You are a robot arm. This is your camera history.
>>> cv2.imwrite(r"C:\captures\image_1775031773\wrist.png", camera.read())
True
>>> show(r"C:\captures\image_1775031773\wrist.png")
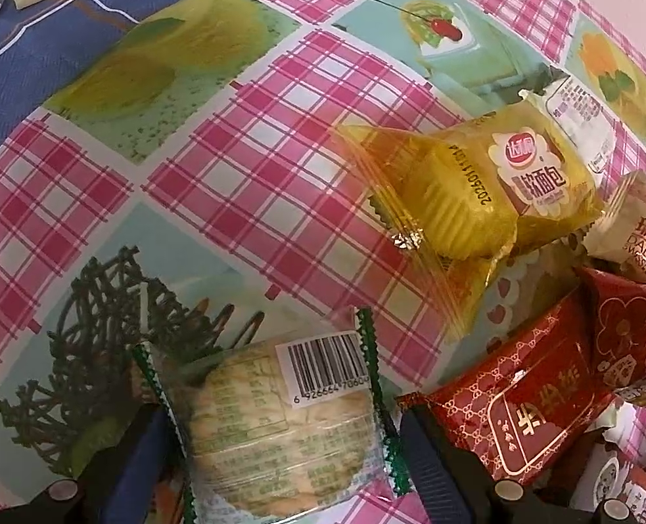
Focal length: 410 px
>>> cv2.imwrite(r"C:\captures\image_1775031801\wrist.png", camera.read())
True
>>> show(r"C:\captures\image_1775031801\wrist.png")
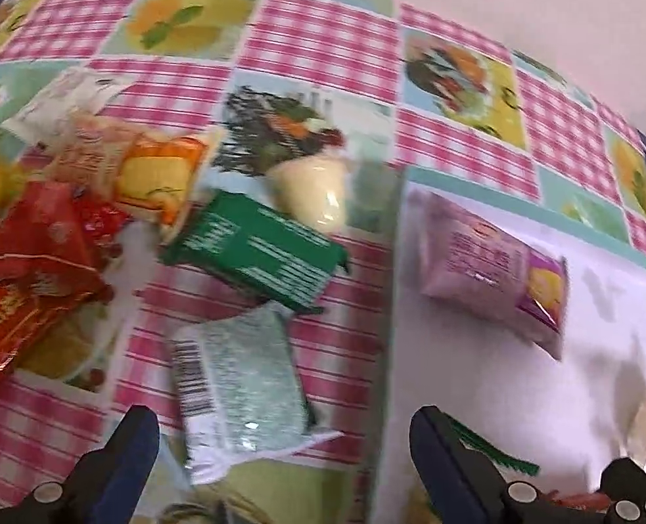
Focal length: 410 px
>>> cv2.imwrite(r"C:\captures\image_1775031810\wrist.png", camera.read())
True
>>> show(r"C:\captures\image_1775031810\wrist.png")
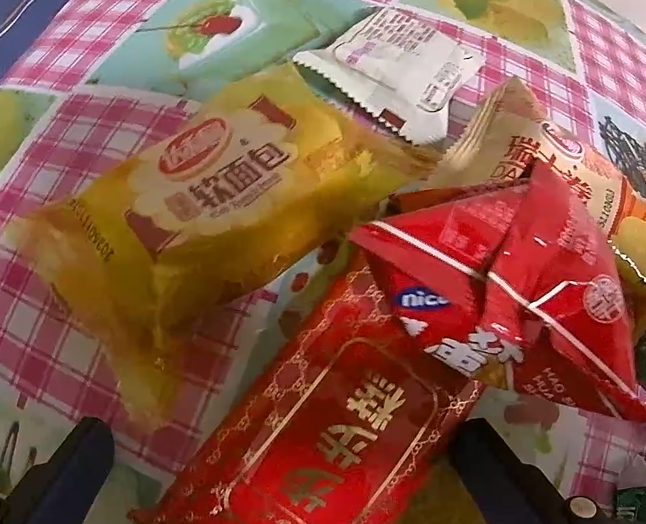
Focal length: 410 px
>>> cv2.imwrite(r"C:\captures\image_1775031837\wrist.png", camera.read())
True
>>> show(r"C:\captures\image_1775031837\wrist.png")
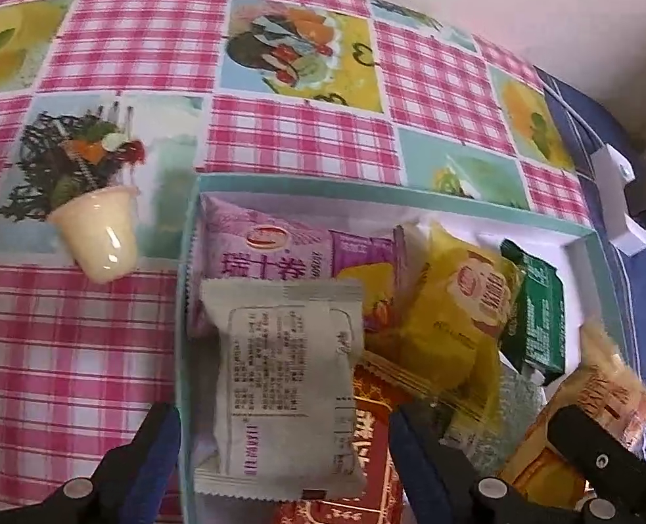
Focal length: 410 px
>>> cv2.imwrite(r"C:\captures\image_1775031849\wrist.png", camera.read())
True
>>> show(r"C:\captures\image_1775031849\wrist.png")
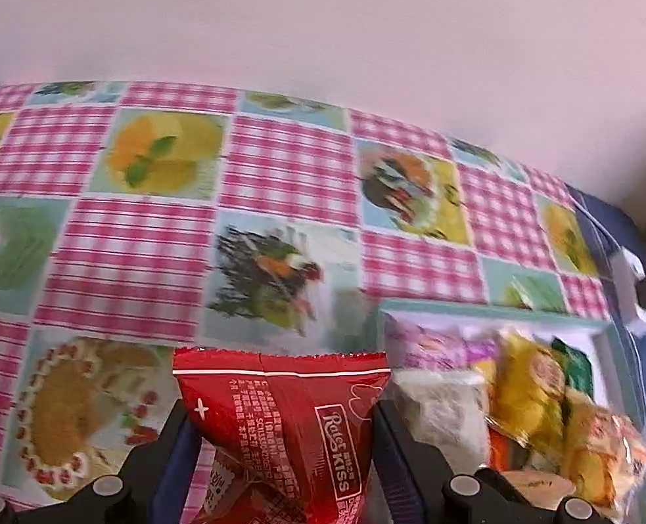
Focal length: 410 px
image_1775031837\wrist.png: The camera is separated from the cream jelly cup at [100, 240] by 0.151 metres.
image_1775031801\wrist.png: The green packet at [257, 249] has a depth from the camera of 0.184 metres.
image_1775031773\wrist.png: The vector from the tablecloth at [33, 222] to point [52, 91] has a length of 0.068 metres.
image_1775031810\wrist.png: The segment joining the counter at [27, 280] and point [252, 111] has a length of 0.096 metres.
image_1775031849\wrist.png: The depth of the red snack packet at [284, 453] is 0.090 metres.
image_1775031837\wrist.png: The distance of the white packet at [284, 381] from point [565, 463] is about 0.119 metres.
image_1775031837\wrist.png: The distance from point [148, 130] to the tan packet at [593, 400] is 0.263 metres.
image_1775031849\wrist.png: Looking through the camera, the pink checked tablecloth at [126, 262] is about 0.274 metres away.
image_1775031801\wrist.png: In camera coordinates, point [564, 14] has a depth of 0.316 metres.
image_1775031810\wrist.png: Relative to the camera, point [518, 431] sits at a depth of 0.110 metres.
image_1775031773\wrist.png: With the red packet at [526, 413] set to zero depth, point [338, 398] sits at -0.020 metres.
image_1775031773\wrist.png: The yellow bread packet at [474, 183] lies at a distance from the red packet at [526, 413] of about 0.083 metres.
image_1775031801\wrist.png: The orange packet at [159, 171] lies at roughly 0.181 metres from the camera.
